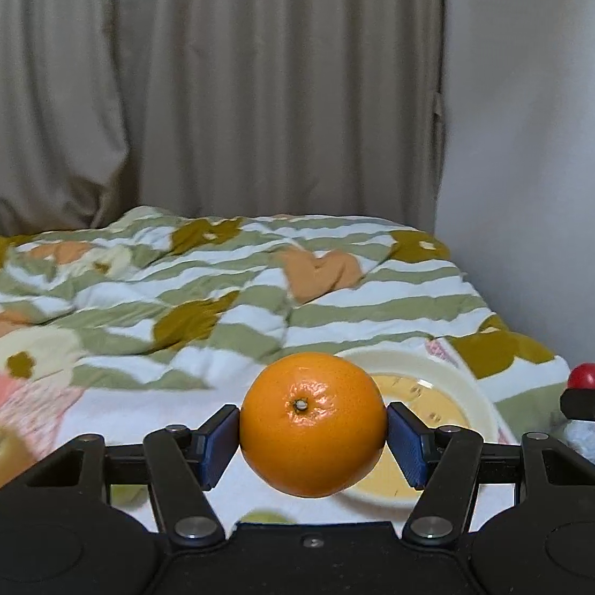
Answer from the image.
The red fruit at 586,374 should sit in the middle of the final image. Trimming is not allowed, only adding canvas: which side, right or left?
Right.
Leaving out the nearer of the large orange at 312,415 and the red fruit at 586,374 to the camera, is the red fruit at 586,374 the one left?
Yes.
If the red fruit at 586,374 and the large orange at 312,415 swapped places, would the red fruit at 586,374 look bigger to the camera afterward?
Yes.
If a divider is placed between the large orange at 312,415 and the red fruit at 586,374, on which side of it in the image does the red fruit at 586,374 end up, left or right?
Right.
Rotating the image by a full turn, which half holds the cream plate at 434,389, right or left?
Right.
